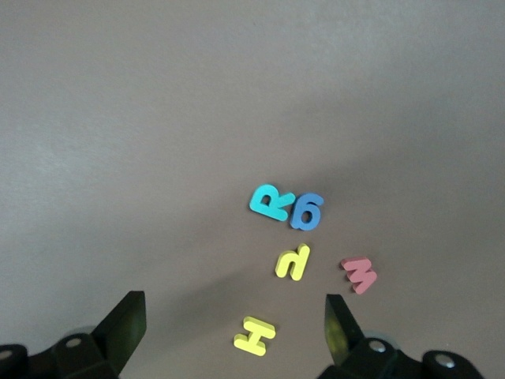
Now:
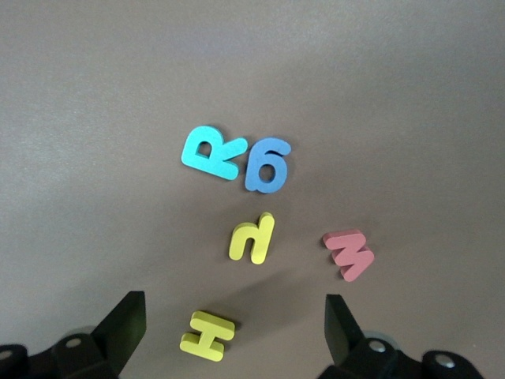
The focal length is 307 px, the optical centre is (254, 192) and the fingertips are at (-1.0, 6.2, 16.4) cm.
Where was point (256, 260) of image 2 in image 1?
[295, 278]
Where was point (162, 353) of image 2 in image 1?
[220, 348]
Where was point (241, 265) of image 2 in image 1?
[284, 281]
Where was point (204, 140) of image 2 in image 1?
[266, 194]
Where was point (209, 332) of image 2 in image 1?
[257, 332]
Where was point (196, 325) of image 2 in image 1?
[248, 327]
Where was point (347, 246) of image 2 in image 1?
[358, 268]
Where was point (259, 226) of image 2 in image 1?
[299, 253]
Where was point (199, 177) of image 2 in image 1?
[260, 218]
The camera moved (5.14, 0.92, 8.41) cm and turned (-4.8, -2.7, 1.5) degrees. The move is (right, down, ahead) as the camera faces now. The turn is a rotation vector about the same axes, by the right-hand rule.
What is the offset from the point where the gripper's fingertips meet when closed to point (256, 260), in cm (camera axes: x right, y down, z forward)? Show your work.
In image 1: (295, 278)
Lens distortion: small
With the camera's turn undone = (295, 278) rotated by (4.8, 2.7, -1.5) degrees = (311, 250)
Shift in x = 311 - 256 = 55 px
Pixels from centre = 311 - 254 = 57 px
Depth = (focal length * move right - pixels from centre * move ahead) / shift = (307 * 5.14 - 57 * 8.41) / 55 = (1577.98 - 479.37) / 55 = 1098.61 / 55 = 20.0 cm
Right of the camera = (x - centre x) * depth / focal length = (256 - 254) * 20.0 / 307 = 0.1 cm
Down from the camera = (y - centre y) * depth / focal length = (260 - 192) * 20.0 / 307 = 4.4 cm
Offset = (right, down, depth) - fingertips = (0.1, 4.4, 20.0) - (-1.0, 6.2, 16.4) = (1.1, -1.8, 3.6) cm
Would the fingertips close on that exact spot? no
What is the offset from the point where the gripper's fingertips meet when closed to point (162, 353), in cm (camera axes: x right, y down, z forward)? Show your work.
In image 1: (220, 348)
Lens distortion: small
With the camera's turn undone = (220, 348) rotated by (4.8, 2.7, -1.5) degrees = (239, 317)
Shift in x = 239 - 162 = 77 px
Pixels from centre = 239 - 254 = -15 px
Depth = (focal length * move right - pixels from centre * move ahead) / shift = (307 * 5.14 - (-15) * 8.41) / 77 = (1577.98 - (-126.15)) / 77 = 1704.13 / 77 = 22.1 cm
Right of the camera = (x - centre x) * depth / focal length = (162 - 254) * 22.1 / 307 = -6.6 cm
Down from the camera = (y - centre y) * depth / focal length = (353 - 192) * 22.1 / 307 = 11.6 cm
Offset = (right, down, depth) - fingertips = (-6.6, 11.6, 22.1) - (-1.0, 6.2, 16.4) = (-5.6, 5.4, 5.7) cm
Would the fingertips close on that exact spot? no
